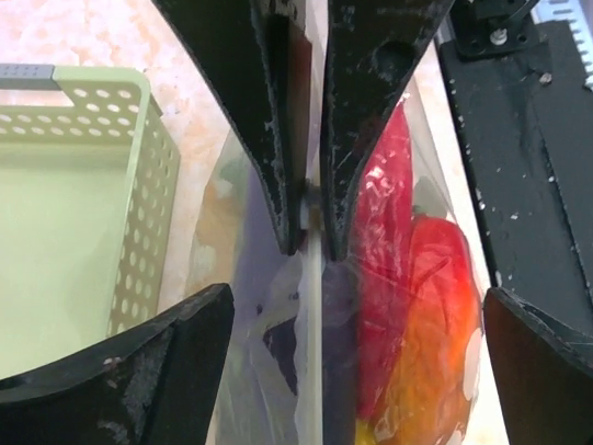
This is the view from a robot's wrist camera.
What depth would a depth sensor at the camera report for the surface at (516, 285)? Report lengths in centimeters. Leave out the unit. 32.2
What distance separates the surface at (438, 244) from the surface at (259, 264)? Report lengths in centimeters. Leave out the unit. 6.7
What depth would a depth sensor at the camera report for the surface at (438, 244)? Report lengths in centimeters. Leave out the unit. 17.3
